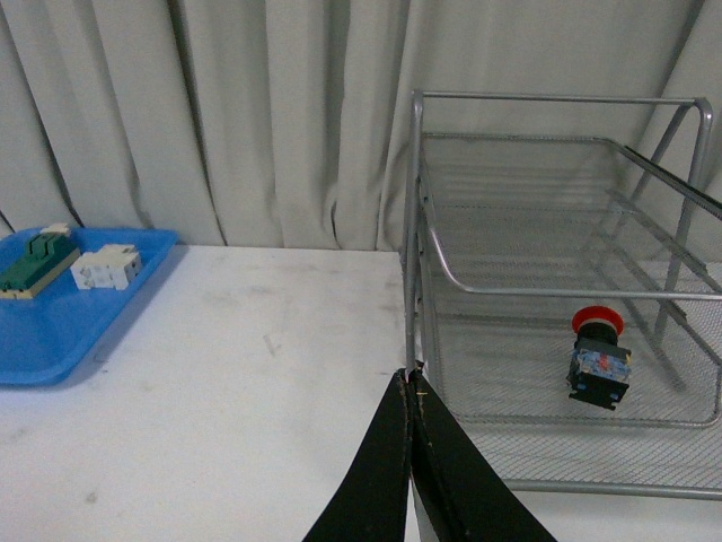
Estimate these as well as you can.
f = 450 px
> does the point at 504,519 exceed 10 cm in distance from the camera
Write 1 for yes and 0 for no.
0
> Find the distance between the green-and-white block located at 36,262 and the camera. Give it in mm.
approximately 620 mm
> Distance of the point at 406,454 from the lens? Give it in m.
approximately 0.073 m
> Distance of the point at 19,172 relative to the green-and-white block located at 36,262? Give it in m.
approximately 0.141 m
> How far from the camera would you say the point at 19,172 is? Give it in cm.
approximately 64.6 cm
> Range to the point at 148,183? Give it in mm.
approximately 648 mm
